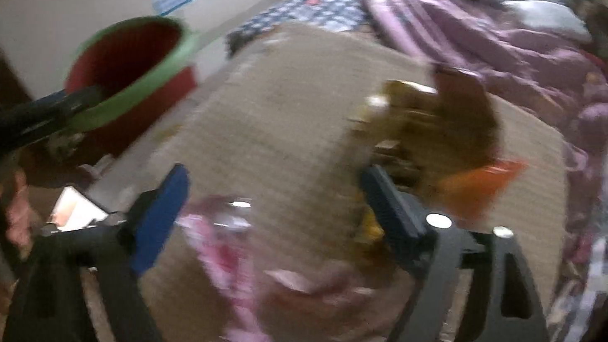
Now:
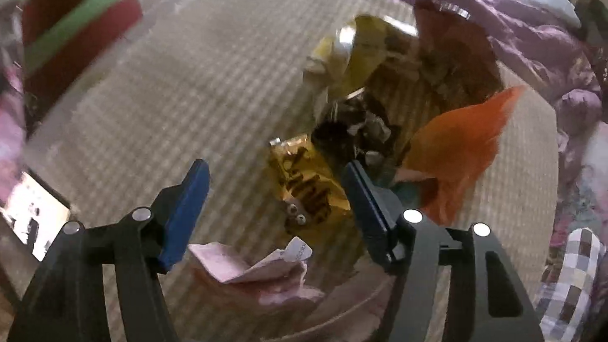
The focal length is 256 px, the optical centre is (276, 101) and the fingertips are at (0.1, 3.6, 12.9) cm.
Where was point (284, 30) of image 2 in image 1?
[329, 95]
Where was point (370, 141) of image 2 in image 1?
[401, 179]
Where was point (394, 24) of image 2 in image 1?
[415, 86]
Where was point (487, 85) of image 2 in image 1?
[490, 128]
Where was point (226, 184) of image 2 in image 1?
[296, 220]
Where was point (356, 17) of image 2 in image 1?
[387, 83]
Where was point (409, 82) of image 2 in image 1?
[430, 132]
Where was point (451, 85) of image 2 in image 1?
[462, 132]
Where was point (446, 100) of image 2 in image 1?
[459, 144]
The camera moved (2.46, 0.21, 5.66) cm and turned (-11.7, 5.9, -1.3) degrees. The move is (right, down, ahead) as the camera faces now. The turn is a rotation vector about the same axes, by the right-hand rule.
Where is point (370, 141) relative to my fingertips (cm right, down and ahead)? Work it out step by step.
Same point in image 1: (401, 179)
Lens distortion: too large to triangulate
Depth ~ 14.9 cm
Right of the camera ~ 5.8 cm
Down from the camera ~ 2.5 cm
Offset = (right, down, depth) - fingertips = (5.8, 2.5, 14.9) - (0.1, 3.6, 12.9) = (5.7, -1.1, 2.0) cm
Is that point where the fingertips would close? no
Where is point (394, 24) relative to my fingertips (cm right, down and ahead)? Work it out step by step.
Same point in image 1: (415, 86)
Lens distortion: too large to triangulate
Depth ~ 19.6 cm
Right of the camera ~ 10.1 cm
Down from the camera ~ -6.6 cm
Offset = (right, down, depth) - fingertips = (10.1, -6.6, 19.6) - (0.1, 3.6, 12.9) = (10.0, -10.2, 6.7) cm
Is that point where the fingertips would close? no
